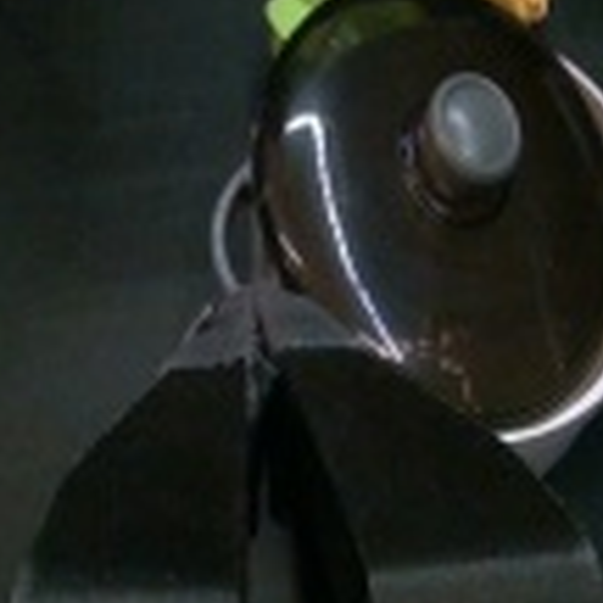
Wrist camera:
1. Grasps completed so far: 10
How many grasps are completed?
10 grasps have been completed so far.
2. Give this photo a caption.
A gripper closes in on the handle beside a shiny, knobbed lid.
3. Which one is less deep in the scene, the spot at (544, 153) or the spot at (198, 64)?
spot at (544, 153)
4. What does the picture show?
It shows a dark gripper next to a round, glossy lid with a grey knob and a loop handle at its side, on a dark surface.
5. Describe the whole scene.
Two dark gripper fingers reach up from the bottom of the view toward a round, shiny lid with a grey knob. A curved loop handle sticks out to the left of the lid, and bits of green and orange show at the top edge. The surface around it is dark and plain.
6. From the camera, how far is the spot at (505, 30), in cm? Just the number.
28.8
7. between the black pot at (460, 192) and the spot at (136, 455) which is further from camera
black pot at (460, 192)
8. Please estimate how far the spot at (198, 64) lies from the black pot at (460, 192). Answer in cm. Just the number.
16.2
